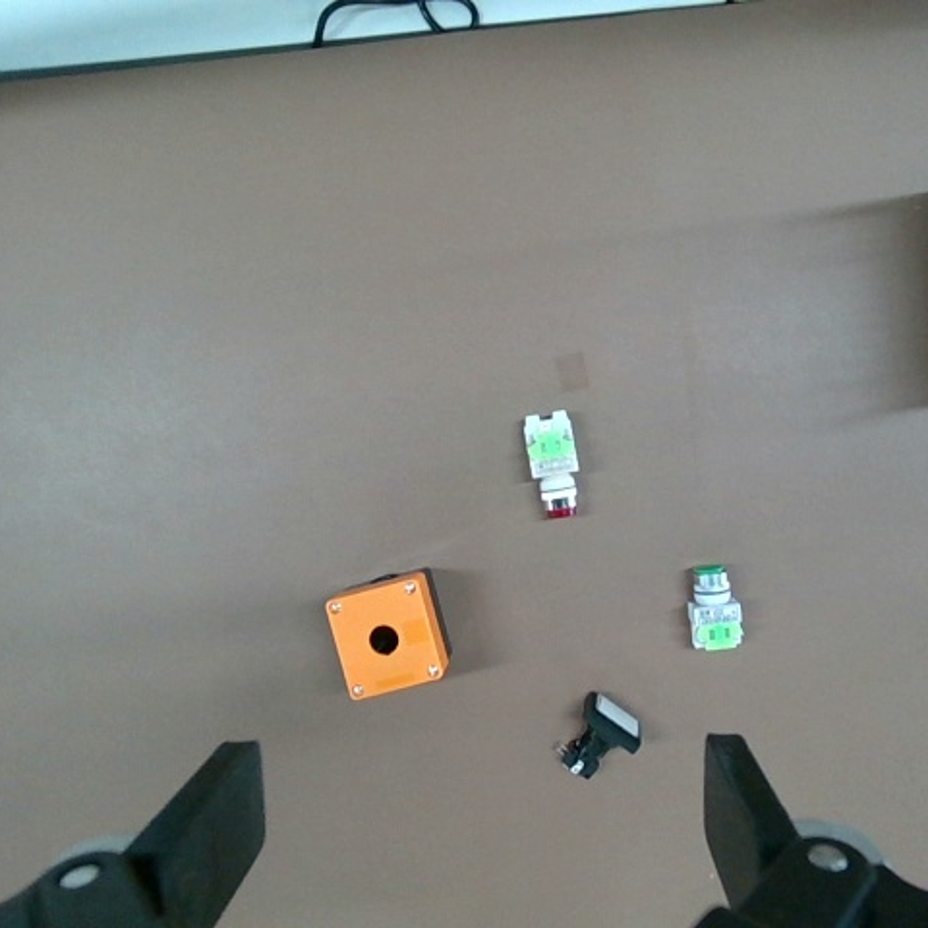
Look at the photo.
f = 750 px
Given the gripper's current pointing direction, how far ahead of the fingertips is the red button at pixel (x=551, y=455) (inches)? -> 16.8 inches
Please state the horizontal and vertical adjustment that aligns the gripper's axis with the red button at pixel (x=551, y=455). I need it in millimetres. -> right by 22 millimetres / up by 38 millimetres
